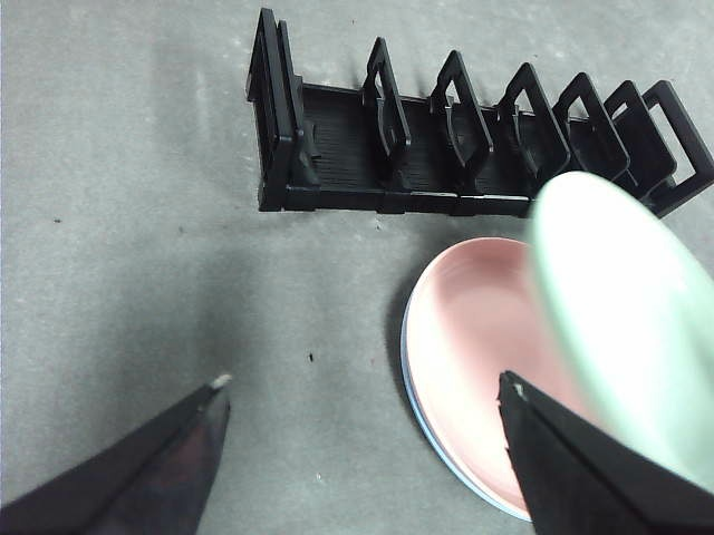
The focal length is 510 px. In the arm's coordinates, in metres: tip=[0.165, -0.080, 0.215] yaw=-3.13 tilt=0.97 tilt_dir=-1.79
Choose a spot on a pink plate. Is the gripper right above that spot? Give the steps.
Pink plate: at (469, 357)
Where the gripper would land: (256, 505)
Error right in the image ~ 0.142 m
Error up in the image ~ 0.103 m
Image right, in the arm's axes = (cos(yaw), sin(yaw)) = (cos(-3.13), sin(-3.13)) = (-1.000, -0.012)
Image up, in the arm's axes = (-sin(yaw), cos(yaw)) = (0.012, -1.000)
Move = error right * image right + error up * image up = 0.142 * (-1.000, -0.012) + 0.103 * (0.012, -1.000) = (-0.141, -0.105) m
Target = tip + move = (0.165, -0.080) + (-0.141, -0.105) = (0.024, -0.185) m
Distance to move = sqrt((-0.141)**2 + (-0.105)**2) = 0.176 m
Lined up (within 0.02 m)? 0.176 >= 0.02, so no
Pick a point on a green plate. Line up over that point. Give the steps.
Green plate: at (625, 323)
Where the gripper would land: (256, 505)
Error right in the image ~ 0.187 m
Error up in the image ~ 0.089 m
Image right, in the arm's axes = (cos(yaw), sin(yaw)) = (cos(-3.13), sin(-3.13)) = (-1.000, -0.012)
Image up, in the arm's axes = (-sin(yaw), cos(yaw)) = (0.012, -1.000)
Move = error right * image right + error up * image up = 0.187 * (-1.000, -0.012) + 0.089 * (0.012, -1.000) = (-0.186, -0.091) m
Target = tip + move = (0.165, -0.080) + (-0.186, -0.091) = (-0.021, -0.171) m
Distance to move = sqrt((-0.186)**2 + (-0.091)**2) = 0.207 m
Lined up already (within 0.02 m)? 0.207 >= 0.02, so no
